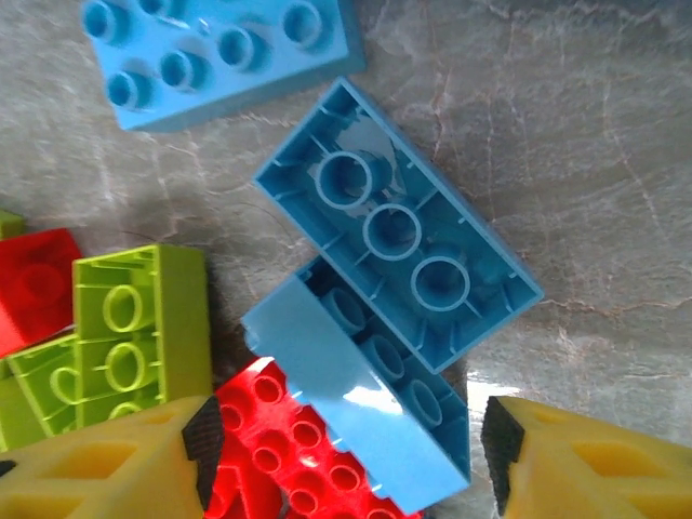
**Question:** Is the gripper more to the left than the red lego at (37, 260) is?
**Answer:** No.

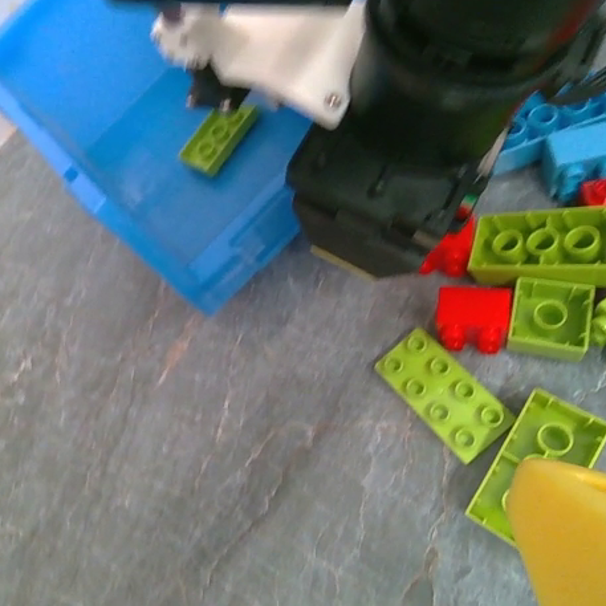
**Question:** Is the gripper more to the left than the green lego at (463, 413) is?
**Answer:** Yes.

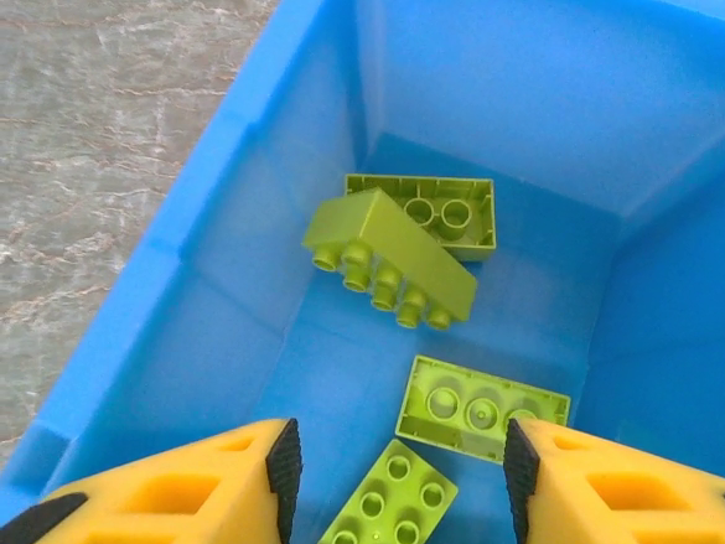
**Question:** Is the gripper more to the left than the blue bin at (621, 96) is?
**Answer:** Yes.

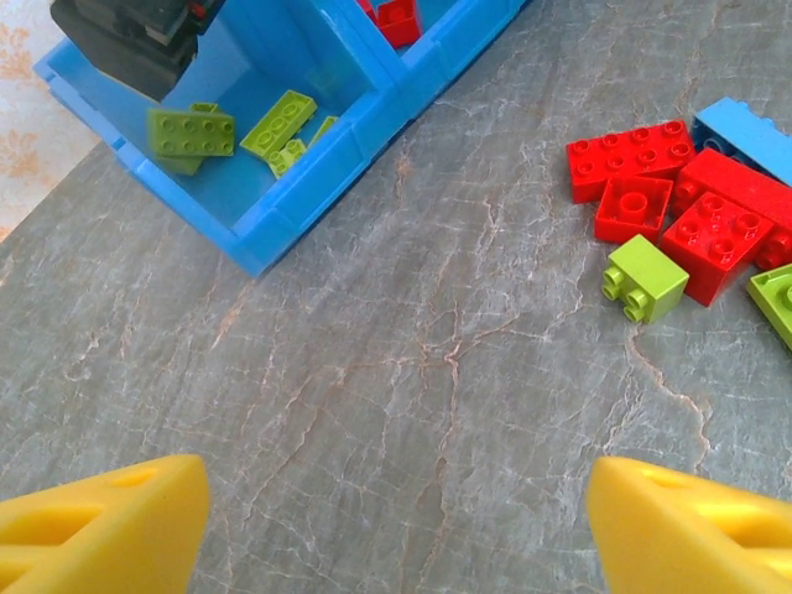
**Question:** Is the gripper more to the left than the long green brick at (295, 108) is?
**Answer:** No.

